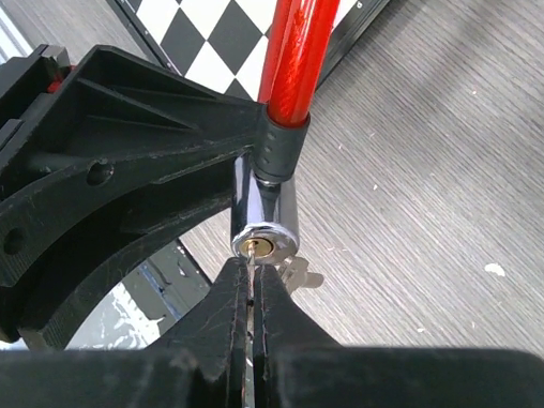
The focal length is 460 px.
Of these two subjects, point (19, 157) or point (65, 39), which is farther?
point (65, 39)

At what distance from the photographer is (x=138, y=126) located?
173 mm

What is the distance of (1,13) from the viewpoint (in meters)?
0.523

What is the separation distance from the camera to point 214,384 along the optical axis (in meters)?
0.043

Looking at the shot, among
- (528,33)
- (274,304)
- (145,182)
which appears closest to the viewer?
(274,304)

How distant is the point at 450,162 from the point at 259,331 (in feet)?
0.683

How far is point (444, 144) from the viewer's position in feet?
0.861

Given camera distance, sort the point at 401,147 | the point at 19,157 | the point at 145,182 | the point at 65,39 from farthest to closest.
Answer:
1. the point at 65,39
2. the point at 401,147
3. the point at 145,182
4. the point at 19,157

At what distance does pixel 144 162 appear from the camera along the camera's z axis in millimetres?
155

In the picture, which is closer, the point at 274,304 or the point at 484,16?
the point at 274,304

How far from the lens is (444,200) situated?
269 millimetres

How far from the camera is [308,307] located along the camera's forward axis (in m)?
0.345

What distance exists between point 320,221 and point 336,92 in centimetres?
8.7

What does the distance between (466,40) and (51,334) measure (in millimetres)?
237

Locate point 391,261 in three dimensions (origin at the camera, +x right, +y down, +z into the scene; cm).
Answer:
(7.6, 3.7, 29.7)

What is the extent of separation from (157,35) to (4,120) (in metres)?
0.222

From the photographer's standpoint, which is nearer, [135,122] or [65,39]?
[135,122]

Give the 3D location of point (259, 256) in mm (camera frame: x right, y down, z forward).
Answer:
(-4, 19, 163)

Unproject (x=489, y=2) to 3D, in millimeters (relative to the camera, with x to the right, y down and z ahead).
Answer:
(109, -101, 236)

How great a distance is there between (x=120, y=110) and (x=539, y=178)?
20.5 centimetres

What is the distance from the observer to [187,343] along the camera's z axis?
0.080 m

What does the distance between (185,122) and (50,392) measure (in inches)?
5.87

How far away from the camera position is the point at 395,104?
0.901 ft
